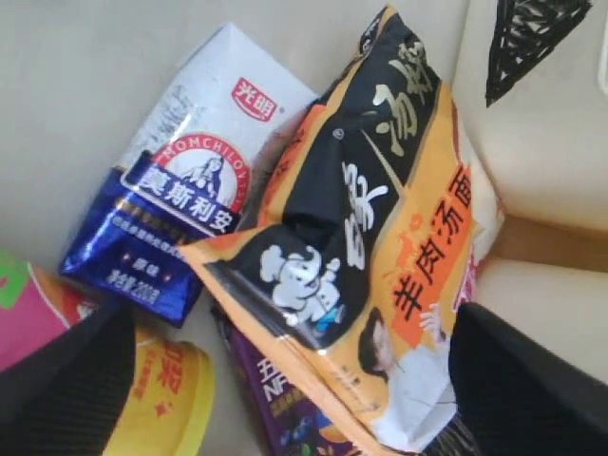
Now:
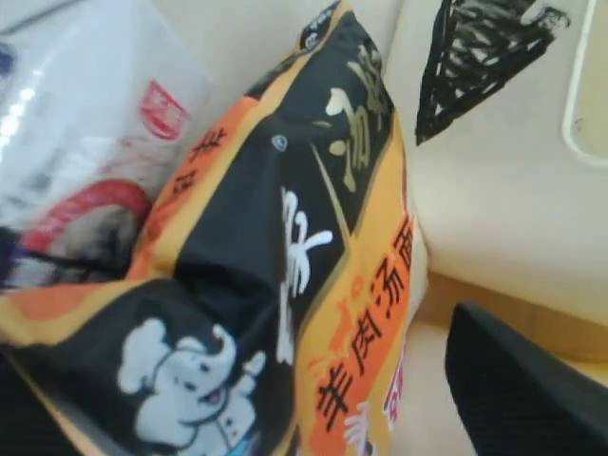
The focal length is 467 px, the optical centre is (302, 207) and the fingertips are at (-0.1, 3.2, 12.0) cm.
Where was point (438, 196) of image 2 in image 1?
[505, 145]
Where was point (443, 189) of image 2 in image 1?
[508, 139]
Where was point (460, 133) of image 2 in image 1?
[520, 92]
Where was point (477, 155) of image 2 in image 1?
[532, 107]
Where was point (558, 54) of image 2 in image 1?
[594, 17]
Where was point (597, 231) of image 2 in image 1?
out of view
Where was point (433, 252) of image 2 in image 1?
[503, 194]
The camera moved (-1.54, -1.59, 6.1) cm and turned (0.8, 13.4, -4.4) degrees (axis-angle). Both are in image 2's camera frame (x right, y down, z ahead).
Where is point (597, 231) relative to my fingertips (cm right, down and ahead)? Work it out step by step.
Same point in image 1: out of view, so can't triangulate
Estimated depth ≈ 14.5 cm
Right of the camera ≈ 9.0 cm
Down from the camera ≈ 0.7 cm
Offset = (right, down, depth) − fingertips = (9.0, 0.7, 14.5) − (-0.1, 3.2, 12.0) = (9.1, -2.5, 2.5) cm
If I closed now, would that point be between the fingertips? no
